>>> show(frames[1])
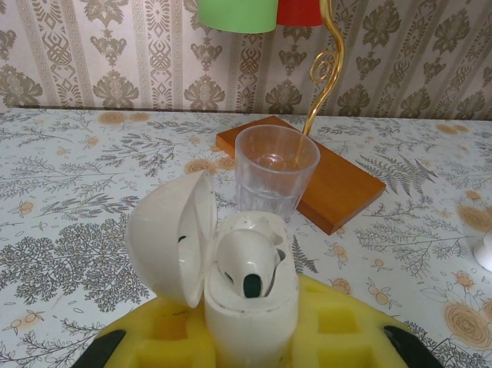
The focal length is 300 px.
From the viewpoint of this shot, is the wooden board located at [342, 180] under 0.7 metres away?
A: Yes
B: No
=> A: Yes
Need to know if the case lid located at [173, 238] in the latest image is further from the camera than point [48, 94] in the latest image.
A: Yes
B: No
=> B: No
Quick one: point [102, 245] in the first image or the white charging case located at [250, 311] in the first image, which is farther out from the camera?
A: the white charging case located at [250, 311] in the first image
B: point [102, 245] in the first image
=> B: point [102, 245] in the first image
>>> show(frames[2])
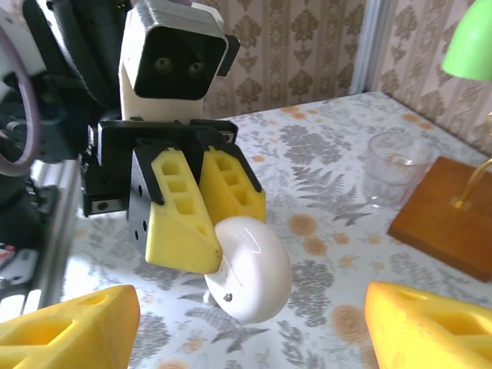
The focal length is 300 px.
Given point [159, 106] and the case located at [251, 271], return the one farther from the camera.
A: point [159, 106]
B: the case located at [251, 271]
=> A: point [159, 106]
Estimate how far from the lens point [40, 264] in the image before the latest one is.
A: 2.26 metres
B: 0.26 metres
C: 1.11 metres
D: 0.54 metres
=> B: 0.26 metres
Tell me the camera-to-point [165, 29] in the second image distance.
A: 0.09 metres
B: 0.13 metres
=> B: 0.13 metres
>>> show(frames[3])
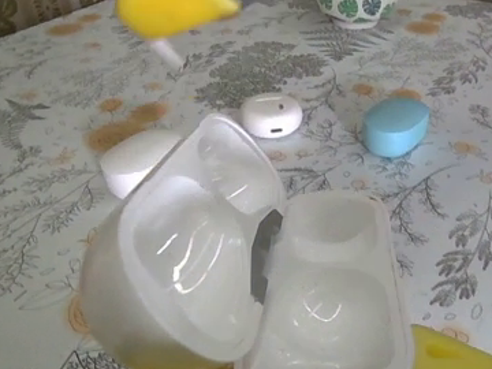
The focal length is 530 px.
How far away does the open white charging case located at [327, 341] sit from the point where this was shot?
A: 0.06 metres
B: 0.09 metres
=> A: 0.06 metres
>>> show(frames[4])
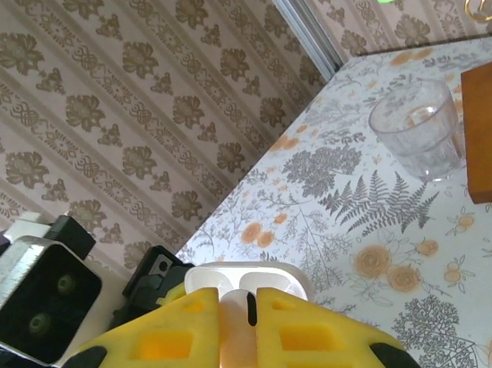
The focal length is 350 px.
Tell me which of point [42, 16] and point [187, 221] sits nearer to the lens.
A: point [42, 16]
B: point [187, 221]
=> A: point [42, 16]
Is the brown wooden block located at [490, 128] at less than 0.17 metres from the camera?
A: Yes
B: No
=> B: No
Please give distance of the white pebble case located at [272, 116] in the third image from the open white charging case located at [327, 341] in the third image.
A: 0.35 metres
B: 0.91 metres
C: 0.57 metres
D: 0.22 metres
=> A: 0.35 metres
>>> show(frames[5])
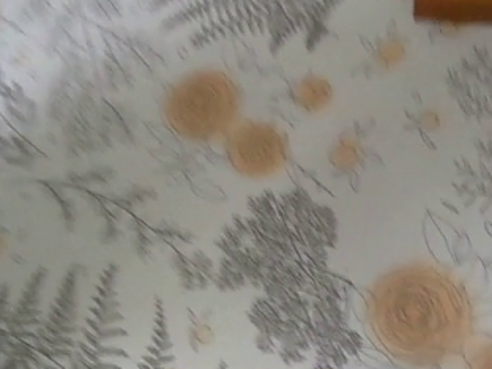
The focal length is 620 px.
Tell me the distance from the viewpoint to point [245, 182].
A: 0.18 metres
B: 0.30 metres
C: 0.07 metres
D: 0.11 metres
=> B: 0.30 metres
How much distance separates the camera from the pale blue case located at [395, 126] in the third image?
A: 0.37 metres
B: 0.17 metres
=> A: 0.37 metres
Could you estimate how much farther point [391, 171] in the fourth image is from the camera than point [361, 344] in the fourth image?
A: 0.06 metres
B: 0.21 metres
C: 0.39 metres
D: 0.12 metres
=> C: 0.39 metres
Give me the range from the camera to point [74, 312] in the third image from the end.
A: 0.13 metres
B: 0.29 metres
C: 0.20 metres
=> B: 0.29 metres
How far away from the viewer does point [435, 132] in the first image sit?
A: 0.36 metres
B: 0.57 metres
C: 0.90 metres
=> B: 0.57 metres
